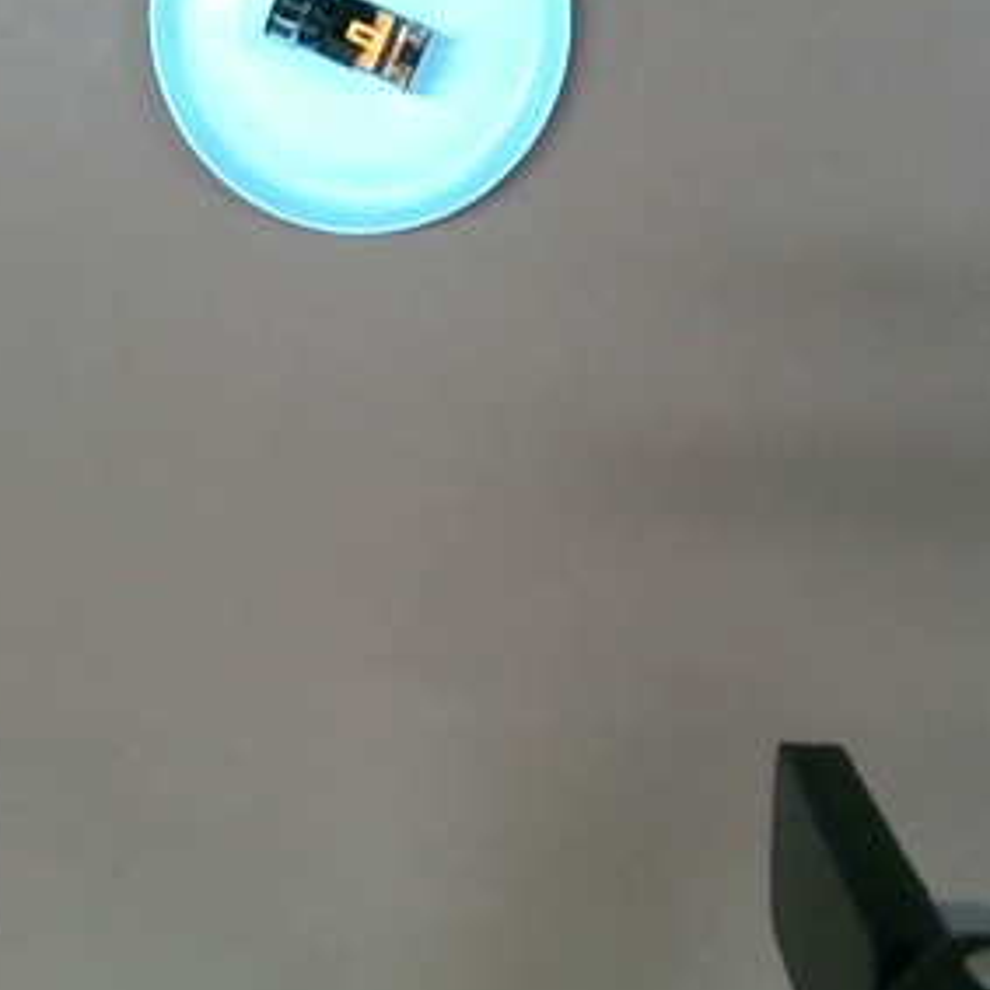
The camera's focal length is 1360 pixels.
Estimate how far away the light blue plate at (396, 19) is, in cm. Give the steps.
Physical span ~ 18.3 cm
Edges: (152, 19), (568, 19)
Span in the image = 568 - 152 = 416 px
Depth = focal length * physical span / span in the image = 1360 * 18.3 / 416 = 59.8 cm
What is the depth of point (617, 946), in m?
0.676
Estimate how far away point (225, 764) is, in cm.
67.2
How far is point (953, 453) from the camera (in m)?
0.626
